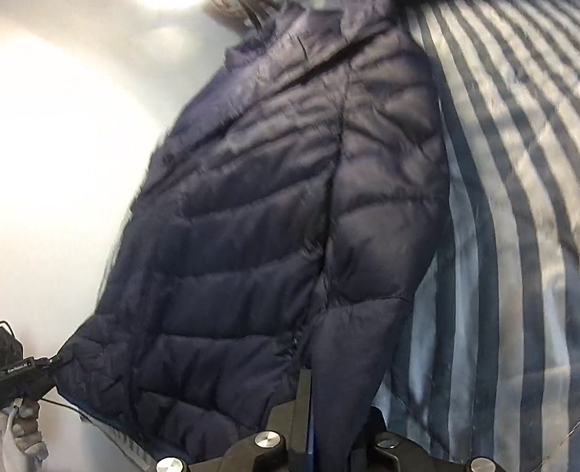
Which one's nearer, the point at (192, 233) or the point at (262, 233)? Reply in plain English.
The nearer one is the point at (262, 233).
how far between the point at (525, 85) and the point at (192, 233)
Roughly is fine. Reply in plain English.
Around 30 centimetres.
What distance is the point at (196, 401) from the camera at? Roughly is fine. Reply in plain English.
It's 19 centimetres away.
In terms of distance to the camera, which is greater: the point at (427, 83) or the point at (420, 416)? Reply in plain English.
Farther: the point at (427, 83)
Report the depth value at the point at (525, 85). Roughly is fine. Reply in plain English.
Roughly 15 centimetres.
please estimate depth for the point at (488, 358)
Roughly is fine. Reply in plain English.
Roughly 11 centimetres.
